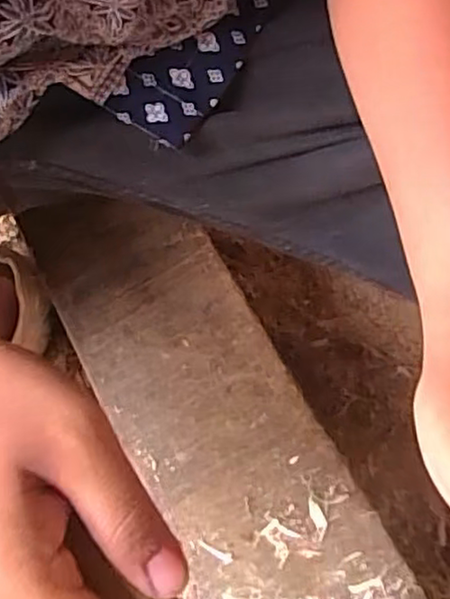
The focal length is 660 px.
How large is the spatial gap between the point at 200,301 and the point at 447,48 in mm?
230

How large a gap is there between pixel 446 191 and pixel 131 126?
153mm

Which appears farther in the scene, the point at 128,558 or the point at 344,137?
the point at 344,137

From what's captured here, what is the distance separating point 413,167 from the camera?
0.27m

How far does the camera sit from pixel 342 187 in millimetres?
363

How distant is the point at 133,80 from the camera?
1.059 ft

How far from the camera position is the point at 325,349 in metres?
0.57

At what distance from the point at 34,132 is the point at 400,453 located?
1.312 ft

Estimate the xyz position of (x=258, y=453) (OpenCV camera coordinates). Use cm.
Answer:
(1.8, 9.0, 41.6)

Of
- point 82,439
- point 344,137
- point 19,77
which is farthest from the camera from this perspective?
point 344,137

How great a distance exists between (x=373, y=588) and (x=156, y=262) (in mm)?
228

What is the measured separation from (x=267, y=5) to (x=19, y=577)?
0.28 m

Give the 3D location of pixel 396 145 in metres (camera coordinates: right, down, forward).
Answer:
(0.071, -0.066, 0.281)

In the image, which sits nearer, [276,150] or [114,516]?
[114,516]

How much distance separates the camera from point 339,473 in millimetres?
412

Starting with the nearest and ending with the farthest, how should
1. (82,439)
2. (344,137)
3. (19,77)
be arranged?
(82,439)
(19,77)
(344,137)

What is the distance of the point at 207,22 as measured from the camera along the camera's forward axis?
31.7cm

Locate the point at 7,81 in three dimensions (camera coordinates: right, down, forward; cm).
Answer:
(-9.7, -9.8, 27.7)

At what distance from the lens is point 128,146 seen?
0.33 metres

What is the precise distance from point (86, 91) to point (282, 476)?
0.821 ft

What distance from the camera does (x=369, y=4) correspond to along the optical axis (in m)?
0.29

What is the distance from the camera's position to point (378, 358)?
1.948 feet

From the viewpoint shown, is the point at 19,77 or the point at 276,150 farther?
the point at 276,150
